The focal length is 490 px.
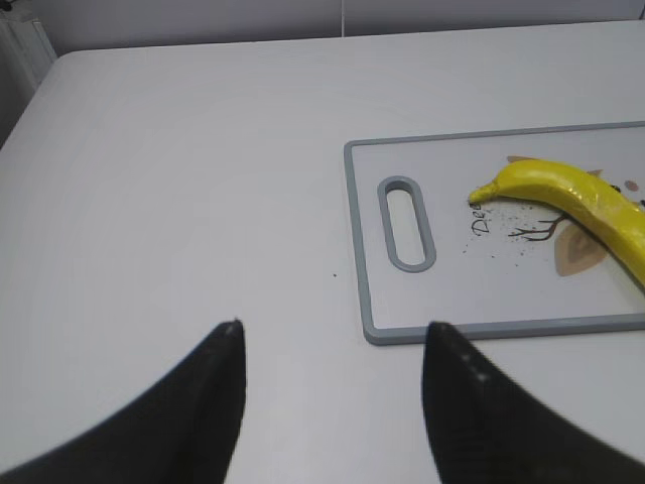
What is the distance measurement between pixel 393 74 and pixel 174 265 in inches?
13.84

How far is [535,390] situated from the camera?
0.345m

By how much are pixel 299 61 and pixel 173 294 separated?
0.362m

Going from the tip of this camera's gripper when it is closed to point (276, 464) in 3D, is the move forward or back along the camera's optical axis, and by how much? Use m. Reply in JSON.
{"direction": "forward", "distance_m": 0.204}

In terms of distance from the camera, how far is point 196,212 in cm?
47.5

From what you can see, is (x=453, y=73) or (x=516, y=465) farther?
(x=453, y=73)

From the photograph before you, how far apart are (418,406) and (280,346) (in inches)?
4.32

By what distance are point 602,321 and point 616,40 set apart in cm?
42.1

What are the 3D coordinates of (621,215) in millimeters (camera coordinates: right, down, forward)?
(237, -10, 399)

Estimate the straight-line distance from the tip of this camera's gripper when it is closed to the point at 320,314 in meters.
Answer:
0.276

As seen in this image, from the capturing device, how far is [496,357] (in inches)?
14.30

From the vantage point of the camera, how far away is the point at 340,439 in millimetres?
331

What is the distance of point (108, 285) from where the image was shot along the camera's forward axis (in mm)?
425

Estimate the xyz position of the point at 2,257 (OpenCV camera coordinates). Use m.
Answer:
(-0.293, 0.027, 0.453)

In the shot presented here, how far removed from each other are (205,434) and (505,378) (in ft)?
0.180

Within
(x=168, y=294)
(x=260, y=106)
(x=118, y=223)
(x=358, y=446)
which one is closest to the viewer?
(x=358, y=446)

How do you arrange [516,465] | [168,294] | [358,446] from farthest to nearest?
1. [168,294]
2. [358,446]
3. [516,465]

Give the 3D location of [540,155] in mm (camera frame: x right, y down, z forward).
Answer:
(212, -71, 491)

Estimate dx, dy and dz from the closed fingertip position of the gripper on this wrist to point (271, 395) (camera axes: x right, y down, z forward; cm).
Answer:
(-4.0, 8.7, 23.3)

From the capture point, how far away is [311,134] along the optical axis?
54.0cm

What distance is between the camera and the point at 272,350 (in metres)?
0.376

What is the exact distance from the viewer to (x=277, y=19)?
664 millimetres

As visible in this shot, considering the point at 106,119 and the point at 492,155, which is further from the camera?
the point at 106,119

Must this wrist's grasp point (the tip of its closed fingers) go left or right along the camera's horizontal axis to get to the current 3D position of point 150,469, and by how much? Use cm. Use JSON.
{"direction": "left", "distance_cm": 2.4}

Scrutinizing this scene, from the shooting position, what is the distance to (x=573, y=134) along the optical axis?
508 millimetres

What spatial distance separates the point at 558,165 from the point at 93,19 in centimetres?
59.7

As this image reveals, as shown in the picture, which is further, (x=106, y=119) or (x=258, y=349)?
(x=106, y=119)
